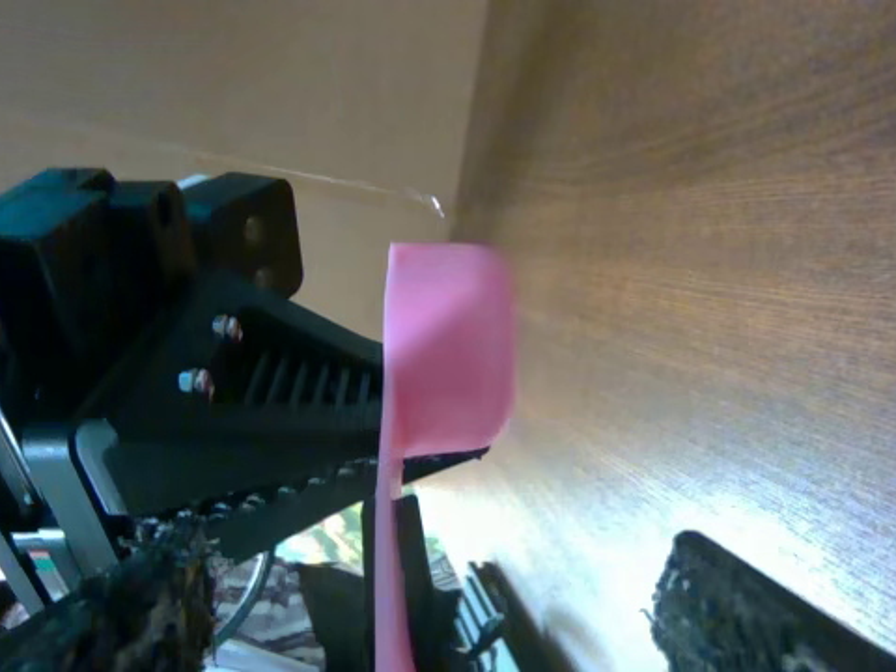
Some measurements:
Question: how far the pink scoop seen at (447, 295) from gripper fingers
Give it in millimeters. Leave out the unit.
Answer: 48

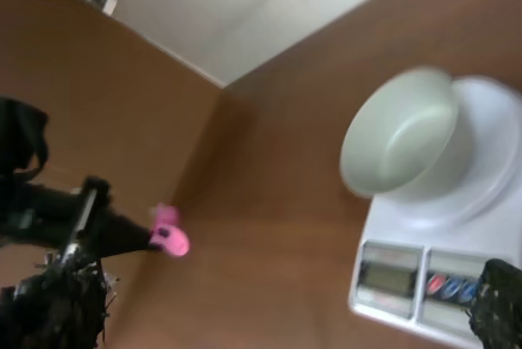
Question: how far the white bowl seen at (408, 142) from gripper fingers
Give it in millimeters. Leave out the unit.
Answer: 294

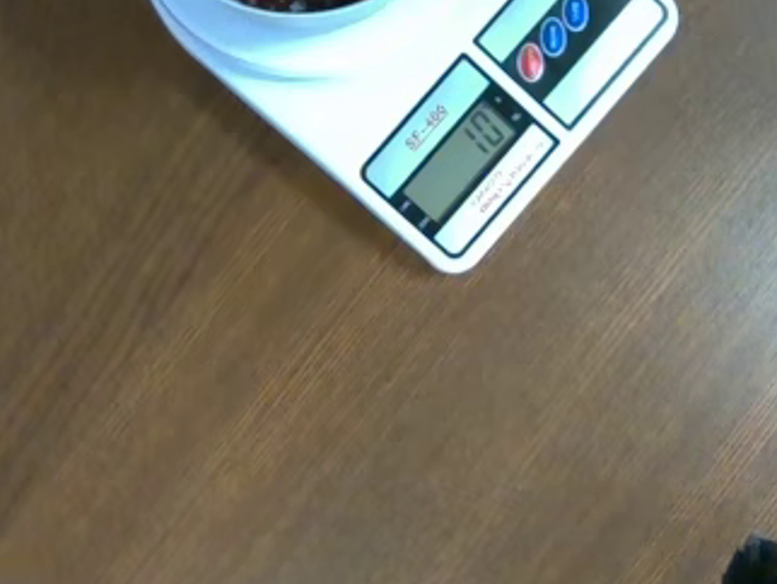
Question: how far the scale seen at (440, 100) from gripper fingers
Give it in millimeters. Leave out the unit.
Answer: 259

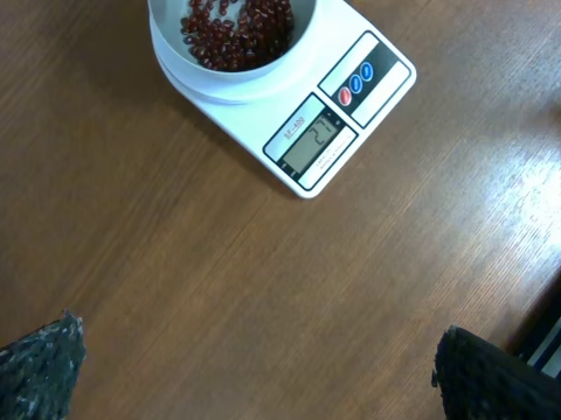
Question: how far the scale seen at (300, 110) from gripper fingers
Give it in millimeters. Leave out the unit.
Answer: 262

